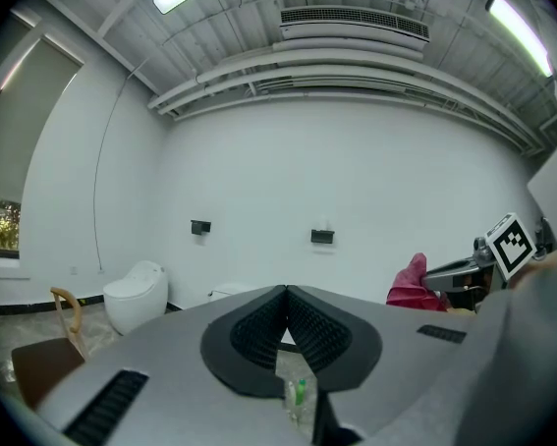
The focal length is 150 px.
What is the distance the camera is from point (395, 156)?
101.3cm

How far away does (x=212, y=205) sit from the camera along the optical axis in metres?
1.369

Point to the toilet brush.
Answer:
[296, 394]

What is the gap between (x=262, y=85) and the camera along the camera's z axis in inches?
48.03

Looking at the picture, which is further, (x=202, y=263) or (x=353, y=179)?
(x=202, y=263)

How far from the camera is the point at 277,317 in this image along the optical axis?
96mm

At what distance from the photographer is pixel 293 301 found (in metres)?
0.099

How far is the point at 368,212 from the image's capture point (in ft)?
3.432

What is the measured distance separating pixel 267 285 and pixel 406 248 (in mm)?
1177

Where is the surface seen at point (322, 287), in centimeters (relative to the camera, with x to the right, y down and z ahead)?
(34.2, 50.9, 108.7)

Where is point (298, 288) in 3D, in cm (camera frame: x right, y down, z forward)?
(1.4, 4.8, 10.4)

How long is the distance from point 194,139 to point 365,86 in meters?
2.047

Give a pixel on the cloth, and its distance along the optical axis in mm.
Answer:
[414,286], 189 mm

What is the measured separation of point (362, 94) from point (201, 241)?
217.0cm

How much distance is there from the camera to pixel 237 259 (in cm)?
126.6

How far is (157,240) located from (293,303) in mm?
2059

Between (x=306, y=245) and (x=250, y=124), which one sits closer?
(x=306, y=245)

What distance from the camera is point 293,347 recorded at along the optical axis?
108.1cm
